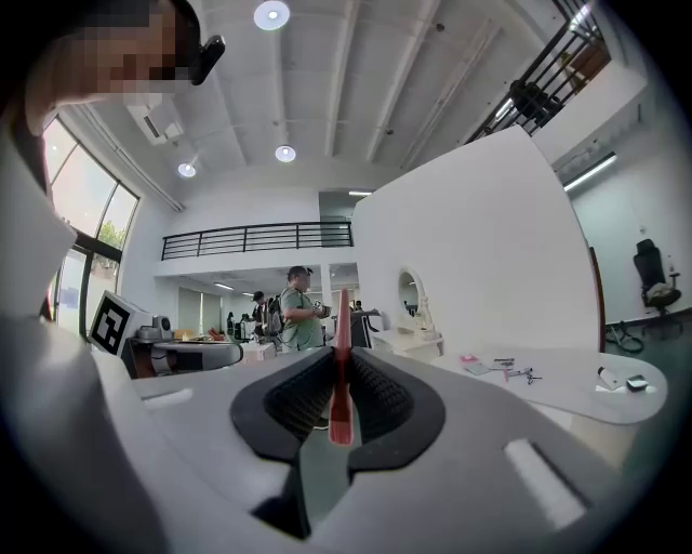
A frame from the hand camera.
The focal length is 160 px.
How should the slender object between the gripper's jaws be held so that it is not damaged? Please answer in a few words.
Gently, with light, even pressure.

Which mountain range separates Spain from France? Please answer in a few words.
The Pyrenees mountains

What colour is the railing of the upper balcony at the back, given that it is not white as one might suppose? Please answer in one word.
Black

Tell me how far into the scene the thin pink strip seen at x=341, y=363 sits, measured from the camera. Use m.
The photo places the thin pink strip seen at x=341, y=363 at a depth of 0.10 m.

nearer the camera? the point at x=475, y=357 or the point at x=253, y=255
From the camera's viewpoint, the closer of the point at x=475, y=357 and the point at x=253, y=255 is the point at x=475, y=357.

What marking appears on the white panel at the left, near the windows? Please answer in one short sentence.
It bears a black square marker with a white pattern inside.

